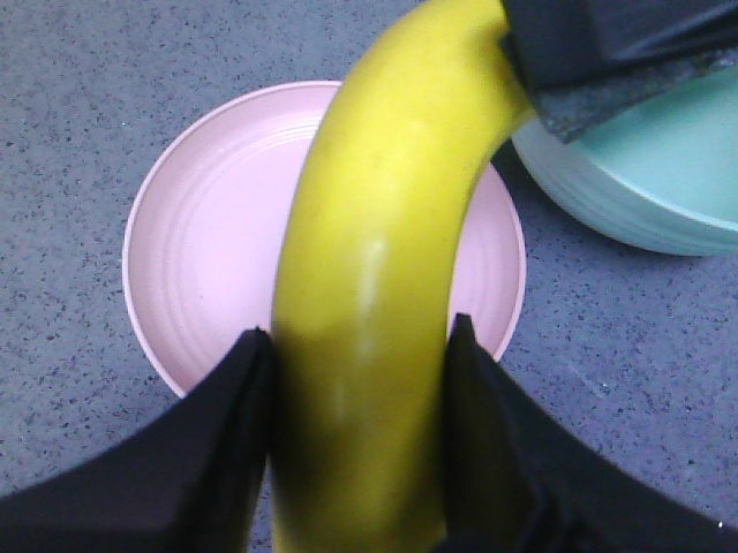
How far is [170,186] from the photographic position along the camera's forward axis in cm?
29.4

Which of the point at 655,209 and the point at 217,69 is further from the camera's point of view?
the point at 217,69

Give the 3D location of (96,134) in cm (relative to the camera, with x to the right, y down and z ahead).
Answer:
(-15.7, -6.7, 32.7)

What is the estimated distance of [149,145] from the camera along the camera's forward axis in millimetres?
326

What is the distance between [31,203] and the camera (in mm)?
307

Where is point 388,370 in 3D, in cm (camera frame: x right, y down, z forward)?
(0.3, 2.3, 10.9)

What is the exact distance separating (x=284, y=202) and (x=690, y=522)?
0.266 m

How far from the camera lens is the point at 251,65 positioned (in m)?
0.354

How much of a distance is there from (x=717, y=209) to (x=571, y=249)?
0.079 meters

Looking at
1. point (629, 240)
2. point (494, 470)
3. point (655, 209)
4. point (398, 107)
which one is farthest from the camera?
point (629, 240)

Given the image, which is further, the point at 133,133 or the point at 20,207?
the point at 133,133

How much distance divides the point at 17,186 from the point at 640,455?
352 mm

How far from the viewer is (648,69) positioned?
0.116 metres

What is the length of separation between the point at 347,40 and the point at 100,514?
34.8cm

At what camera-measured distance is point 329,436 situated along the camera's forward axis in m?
0.110

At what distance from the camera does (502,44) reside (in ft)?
0.402

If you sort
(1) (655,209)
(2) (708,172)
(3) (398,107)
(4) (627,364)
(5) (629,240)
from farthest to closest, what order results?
(2) (708,172) > (4) (627,364) > (5) (629,240) > (1) (655,209) > (3) (398,107)

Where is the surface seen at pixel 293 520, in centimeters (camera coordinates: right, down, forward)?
(-1.5, 5.4, 11.5)

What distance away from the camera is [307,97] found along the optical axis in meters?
0.320

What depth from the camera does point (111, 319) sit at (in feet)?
0.933

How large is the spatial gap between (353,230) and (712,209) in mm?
277

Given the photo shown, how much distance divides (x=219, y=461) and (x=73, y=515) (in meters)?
0.021

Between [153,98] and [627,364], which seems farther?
[153,98]
